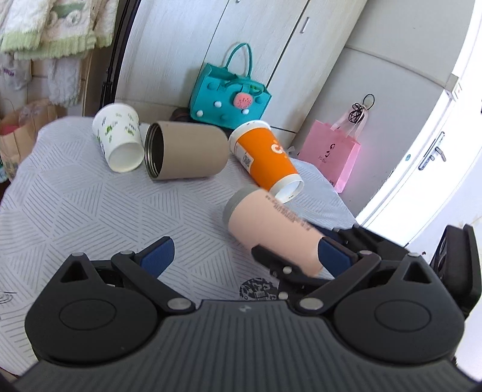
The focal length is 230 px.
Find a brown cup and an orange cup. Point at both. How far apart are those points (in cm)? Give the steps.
Brown cup: pixel (179, 150), depth ≈ 25.3 cm
Orange cup: pixel (253, 143), depth ≈ 35.7 cm
Offset in the image plane ≈ 9.4 cm
Depth offset = 35.7 − 25.3 = 10.4 cm
Straight-line distance = √(offset in the image plane² + depth offset²) = √(9.4² + 10.4²) = 14.0 cm
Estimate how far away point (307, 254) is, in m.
0.187
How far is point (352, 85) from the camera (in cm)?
99.0
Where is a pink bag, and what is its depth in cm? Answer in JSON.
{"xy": [328, 147], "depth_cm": 101.6}
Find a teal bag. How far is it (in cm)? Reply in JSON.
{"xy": [228, 99], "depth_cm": 80.3}
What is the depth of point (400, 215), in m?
1.008
